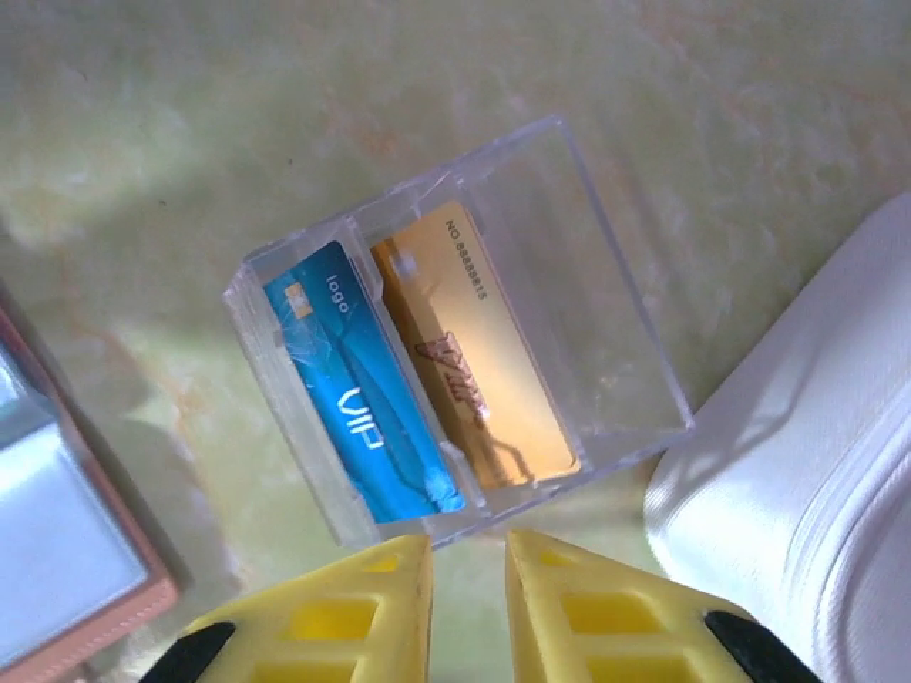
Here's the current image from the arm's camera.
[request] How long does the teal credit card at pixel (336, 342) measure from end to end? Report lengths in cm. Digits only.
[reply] 9.0
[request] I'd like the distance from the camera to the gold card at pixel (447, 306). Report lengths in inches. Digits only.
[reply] 6.7
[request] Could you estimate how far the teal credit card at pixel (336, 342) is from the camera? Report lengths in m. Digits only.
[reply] 0.176
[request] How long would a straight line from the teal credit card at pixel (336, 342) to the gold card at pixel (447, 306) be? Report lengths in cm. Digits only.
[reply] 3.7
